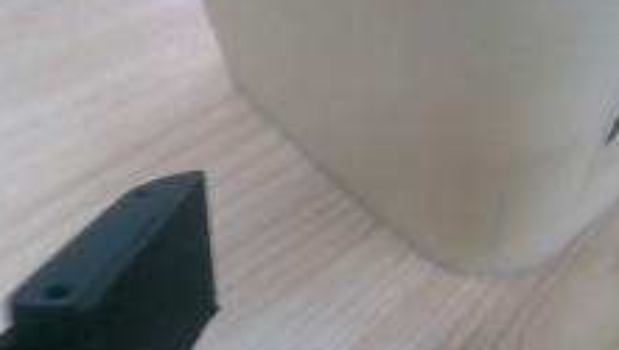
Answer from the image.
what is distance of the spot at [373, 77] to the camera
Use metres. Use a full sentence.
Relative to the camera, the spot at [373, 77] sits at a depth of 0.124 metres.
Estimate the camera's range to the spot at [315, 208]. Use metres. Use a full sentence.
The distance from the camera to the spot at [315, 208] is 0.183 metres.
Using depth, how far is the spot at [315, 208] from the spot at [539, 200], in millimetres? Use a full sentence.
Taking depth into account, the spot at [315, 208] and the spot at [539, 200] are 70 millimetres apart.
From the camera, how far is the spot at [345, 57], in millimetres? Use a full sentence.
Along the camera's viewing axis, the spot at [345, 57] is 130 millimetres out.
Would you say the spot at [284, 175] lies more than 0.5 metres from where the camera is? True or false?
false
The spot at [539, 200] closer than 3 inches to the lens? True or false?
false
